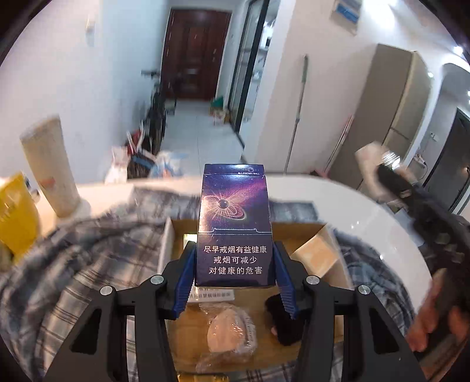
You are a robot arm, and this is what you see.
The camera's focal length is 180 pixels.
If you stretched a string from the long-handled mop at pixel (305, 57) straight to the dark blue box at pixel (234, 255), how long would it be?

around 148.7cm

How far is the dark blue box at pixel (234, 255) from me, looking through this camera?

around 10.6cm

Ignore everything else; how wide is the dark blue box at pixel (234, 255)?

around 4.8cm

